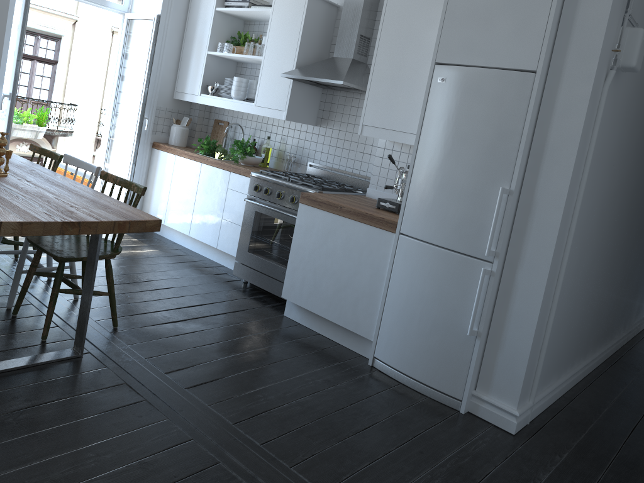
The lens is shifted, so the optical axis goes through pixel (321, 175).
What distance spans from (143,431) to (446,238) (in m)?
1.74

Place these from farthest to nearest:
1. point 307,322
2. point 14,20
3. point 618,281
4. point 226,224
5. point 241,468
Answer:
1. point 14,20
2. point 226,224
3. point 618,281
4. point 307,322
5. point 241,468

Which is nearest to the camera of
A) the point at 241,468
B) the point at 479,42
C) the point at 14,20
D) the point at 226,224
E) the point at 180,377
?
the point at 241,468

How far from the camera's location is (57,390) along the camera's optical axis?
2390 millimetres

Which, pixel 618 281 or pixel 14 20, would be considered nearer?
pixel 618 281

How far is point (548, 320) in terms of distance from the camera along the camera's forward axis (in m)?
2.90

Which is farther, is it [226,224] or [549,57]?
[226,224]

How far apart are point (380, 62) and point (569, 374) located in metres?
2.34

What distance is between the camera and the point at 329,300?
352cm

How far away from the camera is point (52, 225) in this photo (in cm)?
239

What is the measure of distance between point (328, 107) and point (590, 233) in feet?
7.57

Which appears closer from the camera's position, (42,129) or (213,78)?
(213,78)

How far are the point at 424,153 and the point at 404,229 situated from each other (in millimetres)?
455

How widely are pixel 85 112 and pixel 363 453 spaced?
12.7m

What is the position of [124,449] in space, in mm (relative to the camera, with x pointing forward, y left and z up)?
(2088, 743, -1033)

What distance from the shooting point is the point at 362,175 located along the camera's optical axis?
443 centimetres

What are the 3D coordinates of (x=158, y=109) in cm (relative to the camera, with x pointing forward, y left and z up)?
(542, 160, 64)

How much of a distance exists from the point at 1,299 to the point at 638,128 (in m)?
4.05

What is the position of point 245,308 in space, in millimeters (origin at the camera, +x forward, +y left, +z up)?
(3849, 531, -924)

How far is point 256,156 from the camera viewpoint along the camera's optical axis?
16.4 feet

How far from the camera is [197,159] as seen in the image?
498 cm

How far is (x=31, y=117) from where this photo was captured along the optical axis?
6.07 metres

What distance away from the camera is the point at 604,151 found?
3.07 metres
